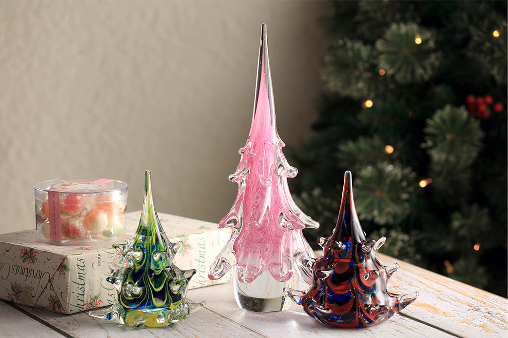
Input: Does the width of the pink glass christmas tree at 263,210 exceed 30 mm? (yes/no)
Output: yes
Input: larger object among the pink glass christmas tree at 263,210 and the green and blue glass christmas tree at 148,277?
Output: the pink glass christmas tree
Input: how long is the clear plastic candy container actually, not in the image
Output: 72 mm
